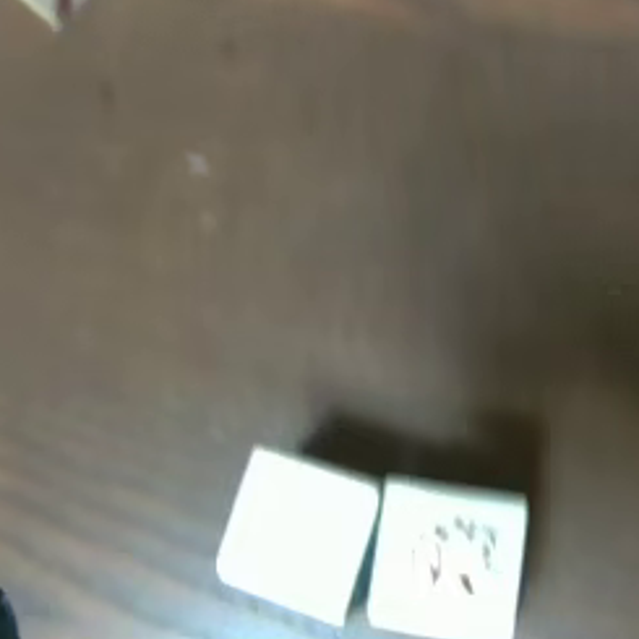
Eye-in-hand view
1. how wide is the block seen at (306, 507), more than 3 inches? (yes/no)
no
2. Measure the width of the small cream-white wooden ladybird cube seen at (444, 598) from the image. (Unit: inches) Leave out the unit.
1.2
